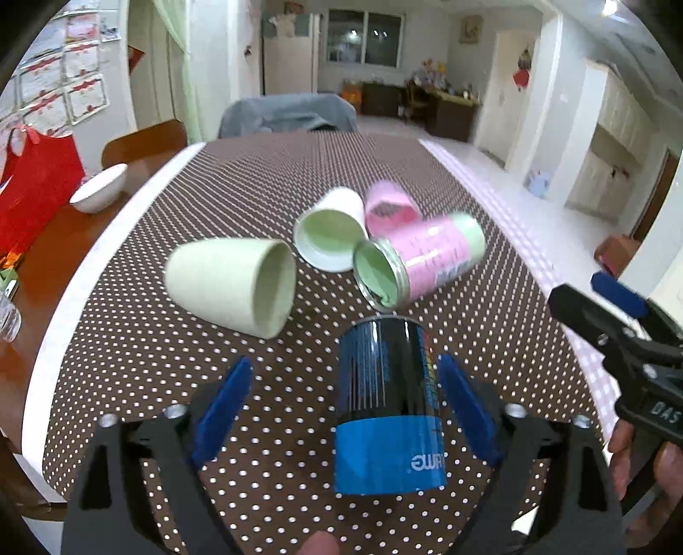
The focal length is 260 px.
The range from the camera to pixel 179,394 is 6.7 inches.
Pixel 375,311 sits 9.6 inches from the camera.
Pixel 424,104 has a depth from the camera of 131.1 inches.
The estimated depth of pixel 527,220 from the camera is 75.8 inches.
